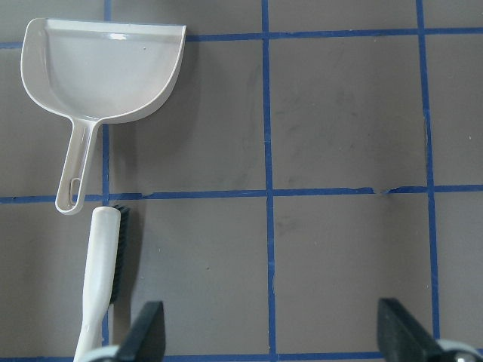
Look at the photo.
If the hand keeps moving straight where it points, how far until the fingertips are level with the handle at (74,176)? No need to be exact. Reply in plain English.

Along the gripper's pointing direction, the handle at (74,176) lies ahead of the fingertips by 12 inches.

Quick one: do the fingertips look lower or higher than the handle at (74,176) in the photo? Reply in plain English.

The fingertips are lower in the photo.

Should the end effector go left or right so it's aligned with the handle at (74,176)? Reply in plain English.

With the gripper as reference, the handle at (74,176) sits to the left.

